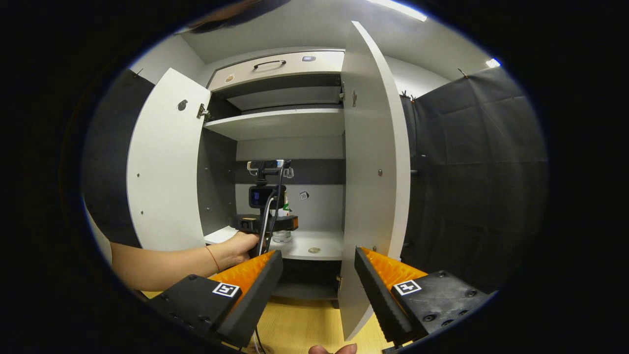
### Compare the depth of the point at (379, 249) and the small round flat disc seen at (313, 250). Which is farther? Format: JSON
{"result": "small round flat disc seen at (313, 250)"}

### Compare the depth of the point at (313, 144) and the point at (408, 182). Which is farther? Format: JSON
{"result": "point at (313, 144)"}

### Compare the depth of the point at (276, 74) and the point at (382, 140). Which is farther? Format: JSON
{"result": "point at (276, 74)"}

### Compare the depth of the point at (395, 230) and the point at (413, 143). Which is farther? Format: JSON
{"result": "point at (413, 143)"}

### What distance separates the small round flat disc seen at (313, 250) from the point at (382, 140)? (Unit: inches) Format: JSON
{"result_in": 16.5}

